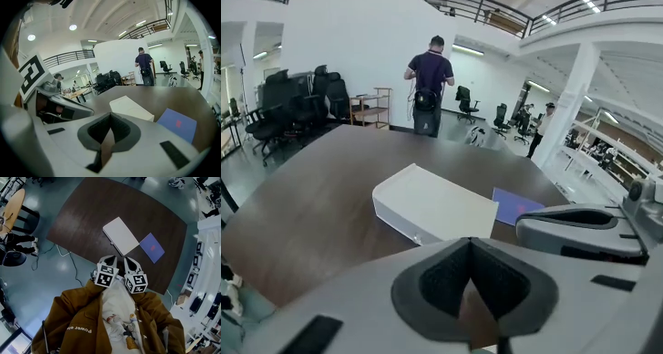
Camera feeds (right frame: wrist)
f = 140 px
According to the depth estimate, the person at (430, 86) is 1.41 m from the camera.
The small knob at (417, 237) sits 0.26 m from the camera.
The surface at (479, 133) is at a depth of 2.52 m.
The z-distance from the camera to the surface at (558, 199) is 0.48 m.
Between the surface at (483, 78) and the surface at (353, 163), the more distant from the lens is the surface at (483, 78).
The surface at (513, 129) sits 5.07 m from the camera.
